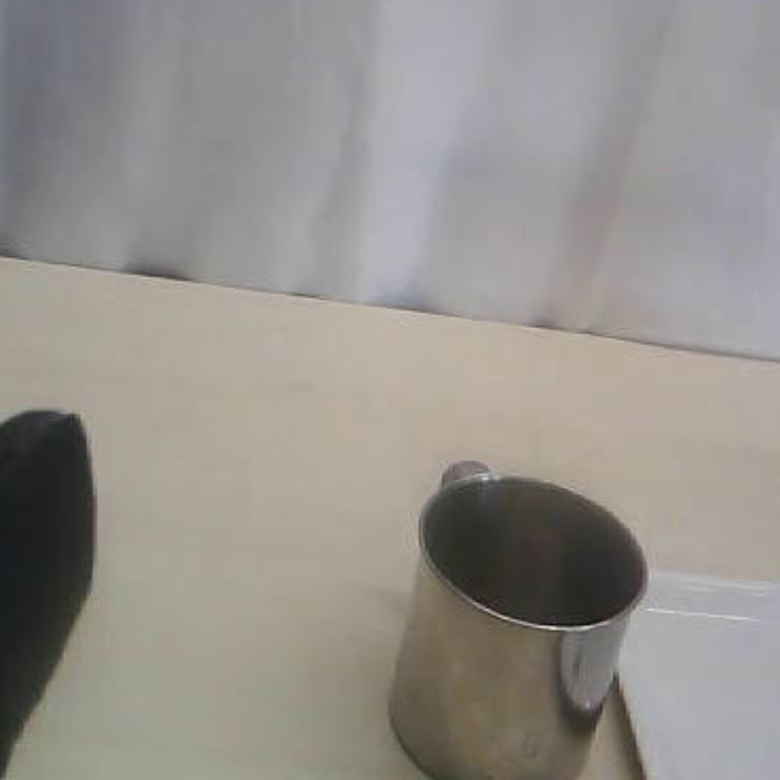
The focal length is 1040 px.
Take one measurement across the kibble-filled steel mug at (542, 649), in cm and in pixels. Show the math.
Real size ≈ 7.3 cm
Edges: (413, 606), (613, 673)
Size in the image = √((613 - 413)² + (673 - 606)²) = 211 px
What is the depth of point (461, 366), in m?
0.659
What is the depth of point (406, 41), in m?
0.643
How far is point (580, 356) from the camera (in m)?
0.708
